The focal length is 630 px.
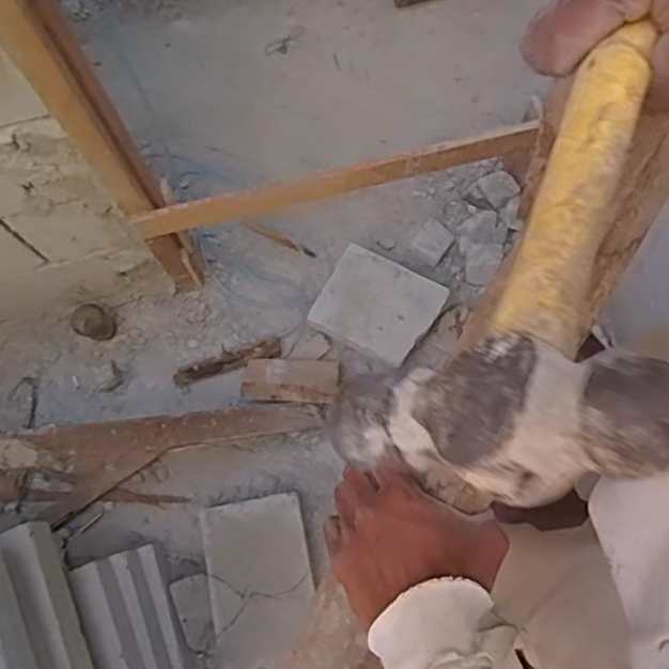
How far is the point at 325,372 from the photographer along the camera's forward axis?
4.339ft

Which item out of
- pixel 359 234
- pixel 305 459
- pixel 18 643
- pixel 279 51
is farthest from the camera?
pixel 279 51

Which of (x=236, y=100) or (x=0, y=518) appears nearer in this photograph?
(x=0, y=518)

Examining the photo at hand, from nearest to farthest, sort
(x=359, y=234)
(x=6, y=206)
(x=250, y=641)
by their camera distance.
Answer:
(x=6, y=206), (x=250, y=641), (x=359, y=234)

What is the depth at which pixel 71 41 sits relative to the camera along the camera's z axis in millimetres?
787

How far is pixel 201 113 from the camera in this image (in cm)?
165.8

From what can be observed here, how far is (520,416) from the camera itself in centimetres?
13.4

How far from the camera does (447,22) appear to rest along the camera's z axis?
1.648 meters

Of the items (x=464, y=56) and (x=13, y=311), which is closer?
(x=13, y=311)

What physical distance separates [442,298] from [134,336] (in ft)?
2.288

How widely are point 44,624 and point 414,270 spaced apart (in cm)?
97.9

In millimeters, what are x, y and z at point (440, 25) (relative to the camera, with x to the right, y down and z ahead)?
(278, -809, 1650)

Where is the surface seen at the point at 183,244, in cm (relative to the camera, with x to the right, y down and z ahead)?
(-32.0, -19.1, 133.6)

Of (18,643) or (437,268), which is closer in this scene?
(18,643)

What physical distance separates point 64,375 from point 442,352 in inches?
33.72

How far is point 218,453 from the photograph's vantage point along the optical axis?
134.5 cm

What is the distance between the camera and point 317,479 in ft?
4.418

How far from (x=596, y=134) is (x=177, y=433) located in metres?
1.047

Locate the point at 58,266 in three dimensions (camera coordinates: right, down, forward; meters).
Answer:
(-0.545, -0.134, 1.245)

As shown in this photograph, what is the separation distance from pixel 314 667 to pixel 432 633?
0.135 m

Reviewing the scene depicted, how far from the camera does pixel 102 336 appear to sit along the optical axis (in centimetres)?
143.2

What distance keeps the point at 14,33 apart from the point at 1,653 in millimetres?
763

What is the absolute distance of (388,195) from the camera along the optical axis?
150.1 centimetres
